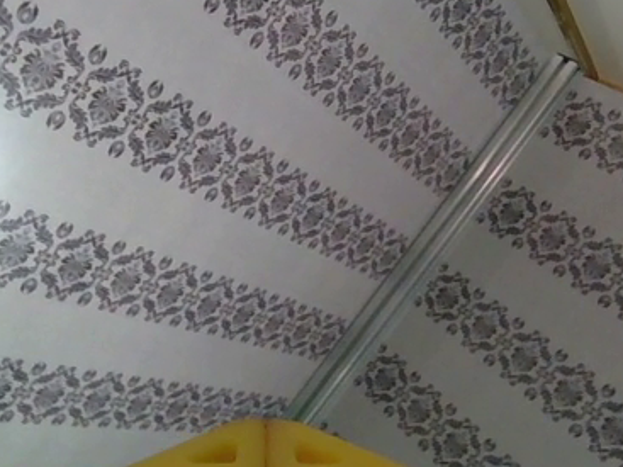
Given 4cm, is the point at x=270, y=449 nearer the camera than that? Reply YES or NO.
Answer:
NO
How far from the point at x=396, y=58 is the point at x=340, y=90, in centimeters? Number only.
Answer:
7.5
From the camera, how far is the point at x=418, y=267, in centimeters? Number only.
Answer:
88.3
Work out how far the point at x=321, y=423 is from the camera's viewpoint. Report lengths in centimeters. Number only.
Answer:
92.4
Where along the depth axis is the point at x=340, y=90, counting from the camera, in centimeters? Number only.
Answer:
64.8
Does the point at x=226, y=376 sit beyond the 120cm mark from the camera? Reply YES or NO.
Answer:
NO
